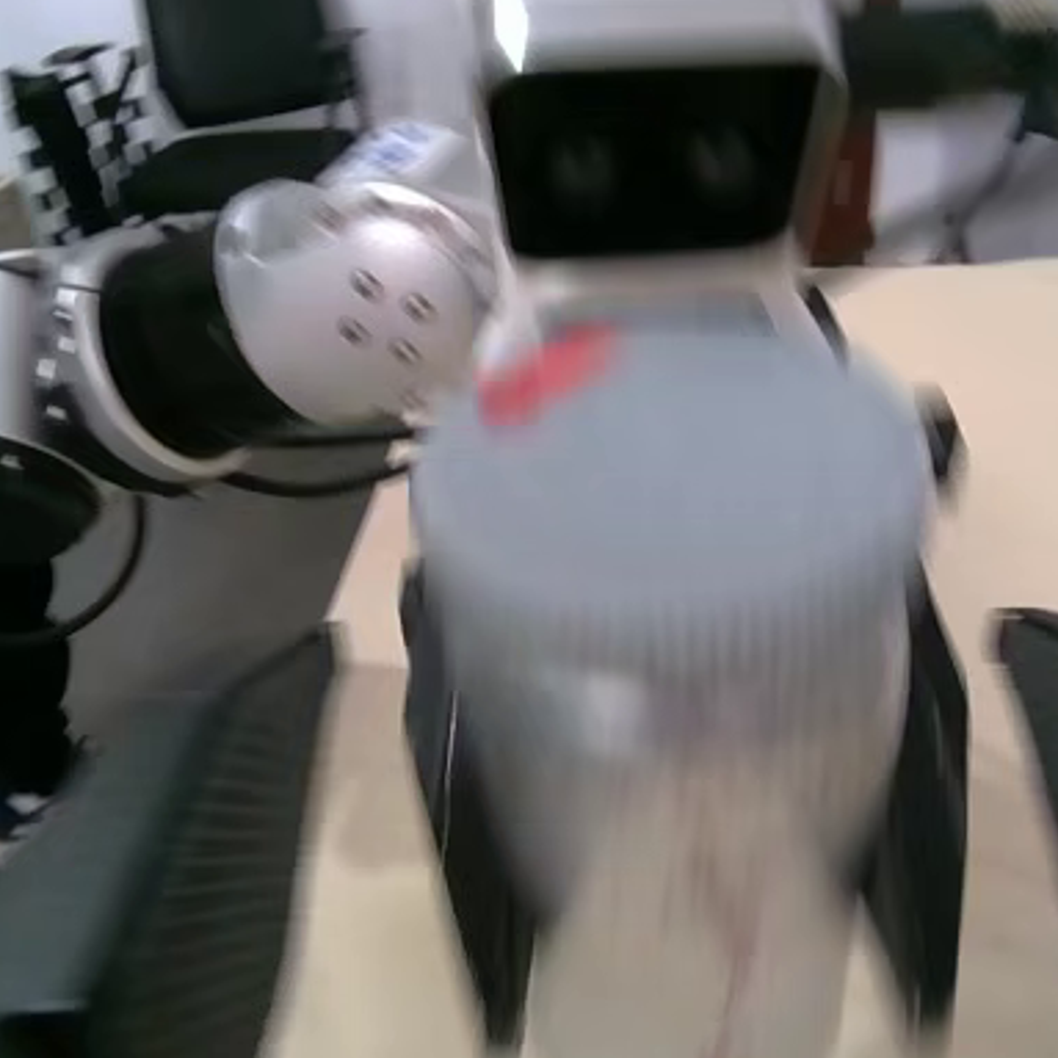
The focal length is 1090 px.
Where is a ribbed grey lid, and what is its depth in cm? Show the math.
Pixel: (705, 504)
Edges: (416, 518), (927, 460)
Apparent size = sqrt((927 - 416)**2 + (518 - 460)**2) = 514 px
Real size ~ 4.2 cm
Distance from the camera = focal length * real size / apparent size = 1090 * 4.2 / 514 = 8.9 cm
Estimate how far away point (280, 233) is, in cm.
22.9
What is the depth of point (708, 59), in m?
0.11
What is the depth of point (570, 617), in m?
0.08
